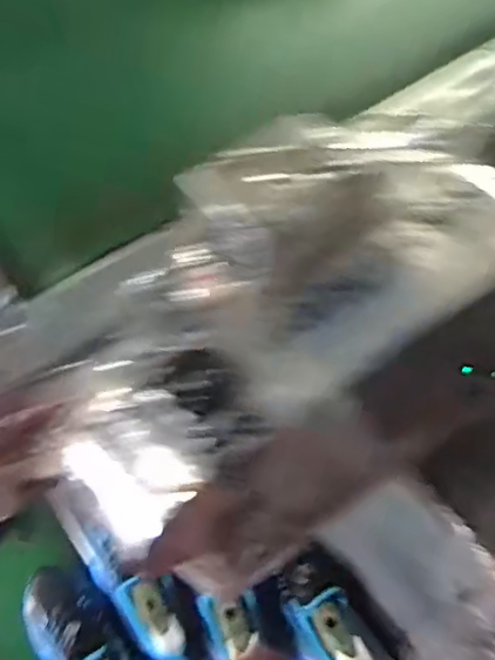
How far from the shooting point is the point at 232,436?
0.914 ft

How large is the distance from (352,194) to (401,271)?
0.048m

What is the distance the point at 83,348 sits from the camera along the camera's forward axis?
29.9cm

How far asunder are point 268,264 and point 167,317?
1.99 inches

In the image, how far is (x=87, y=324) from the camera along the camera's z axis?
0.998 ft

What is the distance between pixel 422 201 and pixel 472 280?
5.1 cm

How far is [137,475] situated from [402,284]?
0.472 ft

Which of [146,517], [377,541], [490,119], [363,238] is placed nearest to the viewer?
[146,517]

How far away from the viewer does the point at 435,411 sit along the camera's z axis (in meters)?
0.458

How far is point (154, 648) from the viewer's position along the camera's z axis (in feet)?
2.352

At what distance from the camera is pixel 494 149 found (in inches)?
14.14

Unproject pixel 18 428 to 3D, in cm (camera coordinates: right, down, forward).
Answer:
(-9.9, 4.2, 29.7)

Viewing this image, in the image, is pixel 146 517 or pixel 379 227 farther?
pixel 379 227

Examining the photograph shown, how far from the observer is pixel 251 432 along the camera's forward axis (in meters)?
0.280

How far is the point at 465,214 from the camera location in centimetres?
33.7

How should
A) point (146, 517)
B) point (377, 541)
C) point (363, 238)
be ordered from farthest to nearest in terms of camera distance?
1. point (377, 541)
2. point (363, 238)
3. point (146, 517)

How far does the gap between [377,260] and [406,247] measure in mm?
17

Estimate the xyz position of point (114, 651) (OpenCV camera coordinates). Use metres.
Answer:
(-0.146, 0.352, 0.737)

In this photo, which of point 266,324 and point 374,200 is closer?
point 266,324

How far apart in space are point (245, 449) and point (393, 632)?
0.591 meters

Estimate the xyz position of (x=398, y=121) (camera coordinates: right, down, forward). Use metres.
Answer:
(0.080, -0.110, 0.370)

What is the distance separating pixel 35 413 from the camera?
29.7 cm
